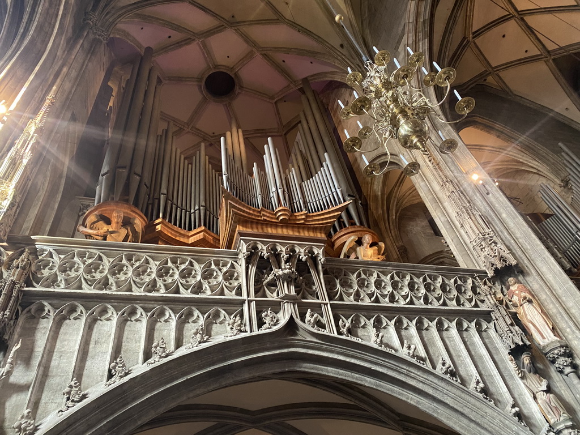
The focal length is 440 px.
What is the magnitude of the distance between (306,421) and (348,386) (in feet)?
2.82

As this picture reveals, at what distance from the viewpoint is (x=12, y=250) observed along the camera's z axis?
12.9ft

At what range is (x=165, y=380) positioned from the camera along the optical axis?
354cm

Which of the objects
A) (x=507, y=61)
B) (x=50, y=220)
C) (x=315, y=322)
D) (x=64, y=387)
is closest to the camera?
(x=64, y=387)

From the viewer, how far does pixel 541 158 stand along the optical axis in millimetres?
10273

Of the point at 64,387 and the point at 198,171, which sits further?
the point at 198,171

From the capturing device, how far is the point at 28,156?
14.4 feet

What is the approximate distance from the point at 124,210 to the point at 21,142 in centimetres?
169

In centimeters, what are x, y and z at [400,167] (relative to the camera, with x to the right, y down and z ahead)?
(228, -103, 899)

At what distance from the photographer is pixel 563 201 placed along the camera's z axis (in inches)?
357

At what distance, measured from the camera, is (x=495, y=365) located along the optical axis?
462cm

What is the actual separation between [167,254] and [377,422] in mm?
3411

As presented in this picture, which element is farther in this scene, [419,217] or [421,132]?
[419,217]

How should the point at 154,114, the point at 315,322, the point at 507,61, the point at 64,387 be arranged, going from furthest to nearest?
the point at 507,61
the point at 154,114
the point at 315,322
the point at 64,387

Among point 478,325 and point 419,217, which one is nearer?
point 478,325

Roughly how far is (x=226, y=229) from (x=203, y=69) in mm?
7454

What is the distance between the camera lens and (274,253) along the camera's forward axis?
15.7 feet

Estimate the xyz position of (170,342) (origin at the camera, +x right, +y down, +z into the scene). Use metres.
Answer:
(-1.04, 1.09, 3.80)

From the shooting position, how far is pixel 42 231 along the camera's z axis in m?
6.56

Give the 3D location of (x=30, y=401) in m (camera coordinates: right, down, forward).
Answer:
(-1.86, 1.32, 3.13)

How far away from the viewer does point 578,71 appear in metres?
10.5

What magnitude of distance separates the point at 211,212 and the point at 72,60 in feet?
10.2

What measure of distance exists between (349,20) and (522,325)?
25.1ft
